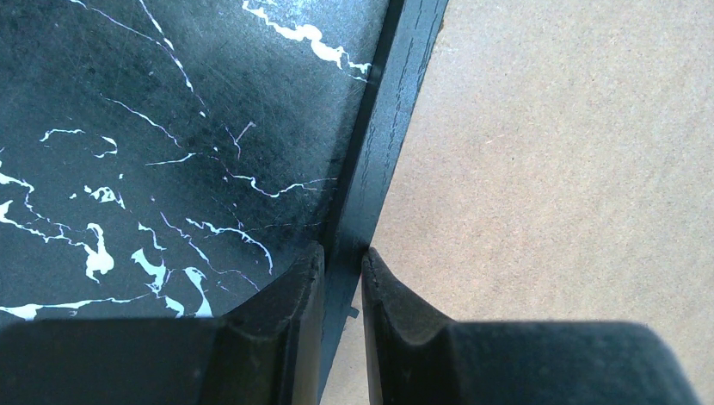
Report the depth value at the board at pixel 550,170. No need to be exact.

~0.16 m

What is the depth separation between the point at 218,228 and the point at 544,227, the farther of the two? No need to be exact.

~0.03 m

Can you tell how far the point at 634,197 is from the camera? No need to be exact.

~0.18 m

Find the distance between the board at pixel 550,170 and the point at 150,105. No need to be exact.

~0.16 m

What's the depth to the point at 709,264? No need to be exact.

~0.21 m

